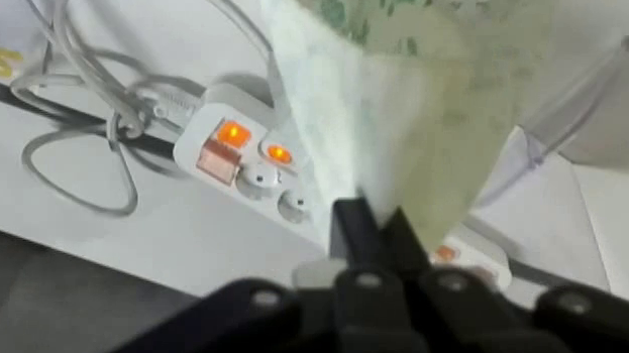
Please report the distance between the lens and pixel (201, 111). Tell me briefly.
Roughly 59 centimetres.
Which is nearer in depth, pixel (232, 289) or pixel (128, 184)? Tell me briefly.
Should be pixel (232, 289).
Would pixel (210, 104) be more than 100 centimetres from the camera in this shot? (yes/no)
no
Tell me how far into the scene pixel (606, 96) sits, measured from the camera. Tell me briefly.
Maybe 61 centimetres.
What is the depth value of pixel (442, 273)? Tell me briefly.
13 centimetres, roughly.
what is distance of pixel (79, 2) to the camera
Tell me briefly.
About 58 centimetres from the camera.
Quick check: how far is pixel (442, 273) from pixel (79, 2)? Tell me briefly.
Looks like 52 centimetres.
